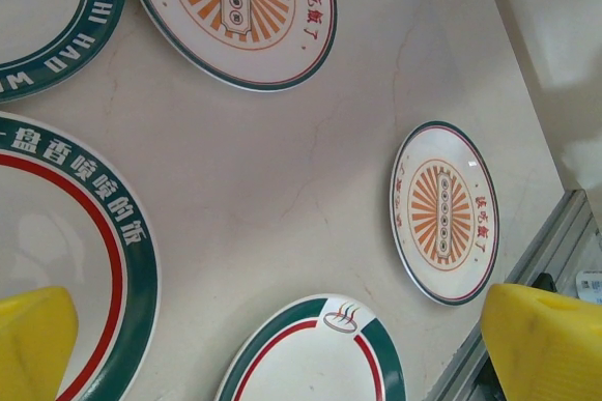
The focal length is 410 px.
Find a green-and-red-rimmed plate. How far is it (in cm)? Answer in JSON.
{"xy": [443, 206], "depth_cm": 41.7}
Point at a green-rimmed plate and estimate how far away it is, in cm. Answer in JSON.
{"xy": [324, 349], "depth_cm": 30.4}
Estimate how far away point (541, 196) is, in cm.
56.0
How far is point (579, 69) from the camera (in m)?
0.597
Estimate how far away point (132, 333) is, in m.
0.222
